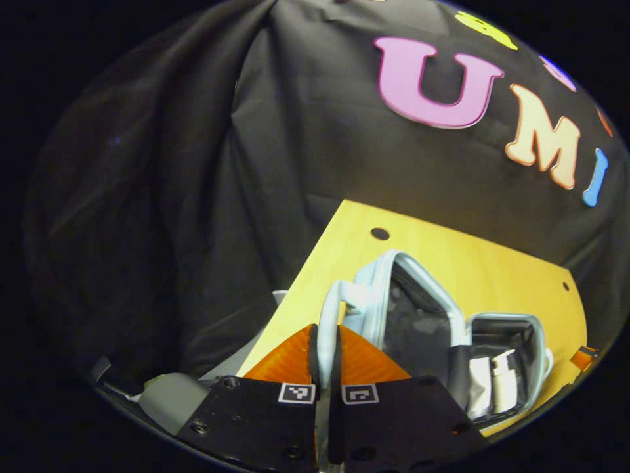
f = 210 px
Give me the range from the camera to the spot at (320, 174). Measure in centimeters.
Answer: 67.2
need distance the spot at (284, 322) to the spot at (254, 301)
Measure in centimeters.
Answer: 61.0
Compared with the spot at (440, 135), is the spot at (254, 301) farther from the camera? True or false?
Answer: true
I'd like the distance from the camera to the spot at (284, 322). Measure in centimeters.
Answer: 33.8
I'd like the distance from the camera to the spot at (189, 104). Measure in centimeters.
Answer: 38.0
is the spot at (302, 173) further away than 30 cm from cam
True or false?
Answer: true
